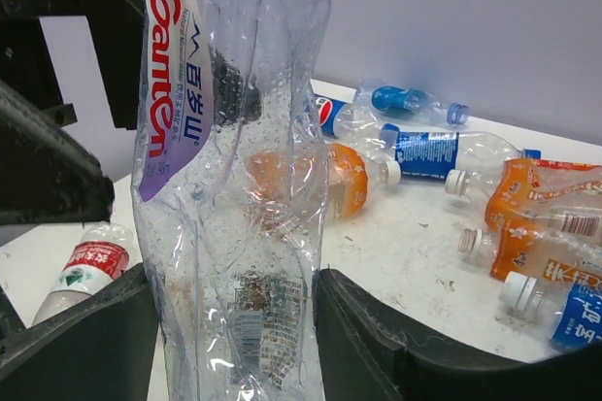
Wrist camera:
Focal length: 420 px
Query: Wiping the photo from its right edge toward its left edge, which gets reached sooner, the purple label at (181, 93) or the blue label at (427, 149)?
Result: The blue label.
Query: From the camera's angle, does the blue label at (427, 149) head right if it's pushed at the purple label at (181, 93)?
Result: No.
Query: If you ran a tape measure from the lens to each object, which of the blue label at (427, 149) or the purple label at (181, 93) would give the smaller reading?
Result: The purple label.
